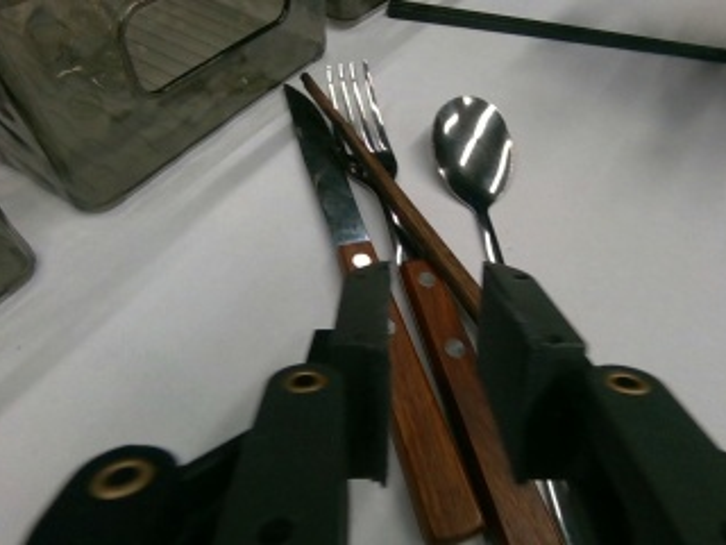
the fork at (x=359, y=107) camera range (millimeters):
234
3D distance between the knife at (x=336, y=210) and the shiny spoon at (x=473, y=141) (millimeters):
66
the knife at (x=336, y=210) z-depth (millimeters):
187
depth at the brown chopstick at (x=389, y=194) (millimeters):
189
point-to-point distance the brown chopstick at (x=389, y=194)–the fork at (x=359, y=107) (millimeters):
67
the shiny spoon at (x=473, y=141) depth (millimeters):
204
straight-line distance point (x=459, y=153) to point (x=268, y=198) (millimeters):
80
